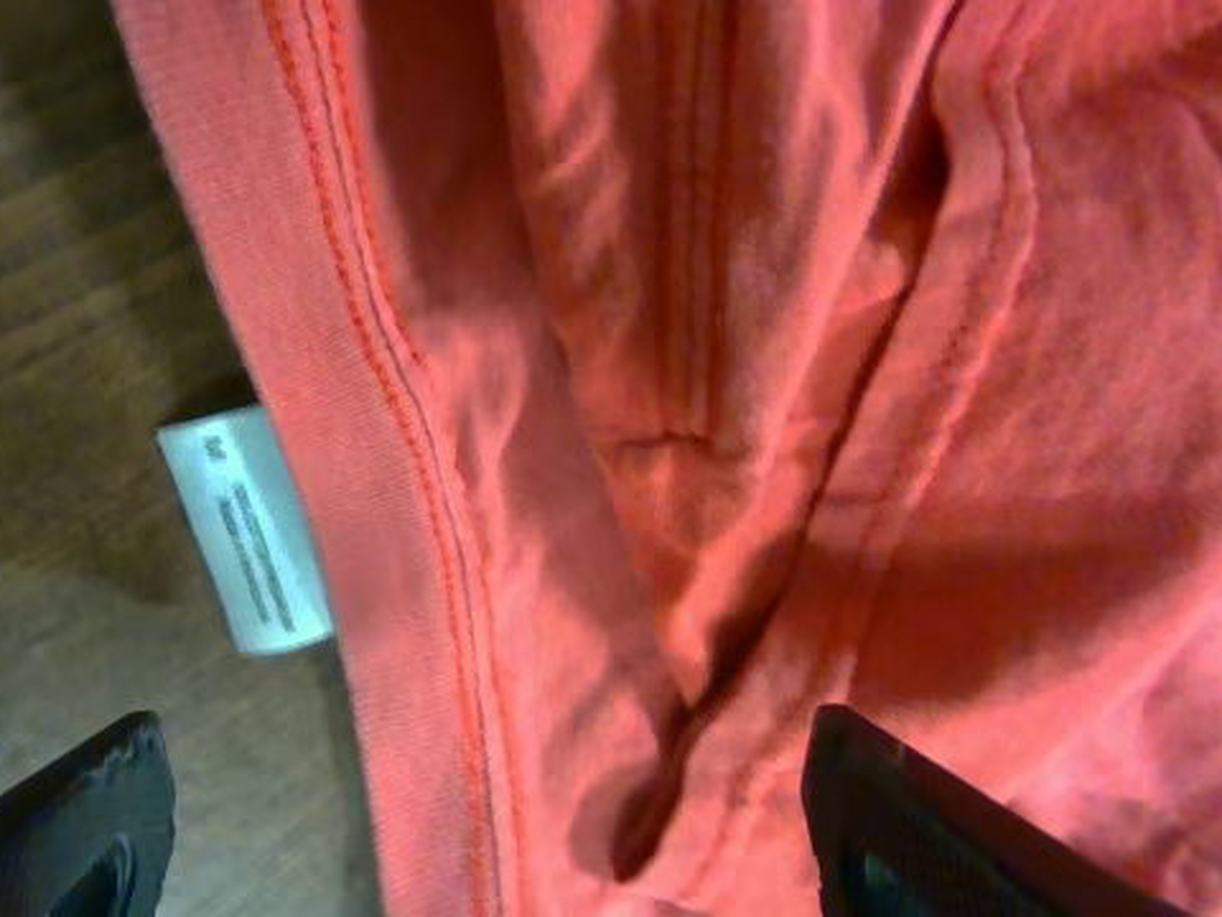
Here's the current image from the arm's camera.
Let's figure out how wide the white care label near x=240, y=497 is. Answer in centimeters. It's about 1.5 cm across.
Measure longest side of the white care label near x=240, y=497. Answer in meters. 0.034 m.
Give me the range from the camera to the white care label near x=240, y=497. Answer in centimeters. About 10.9 cm.
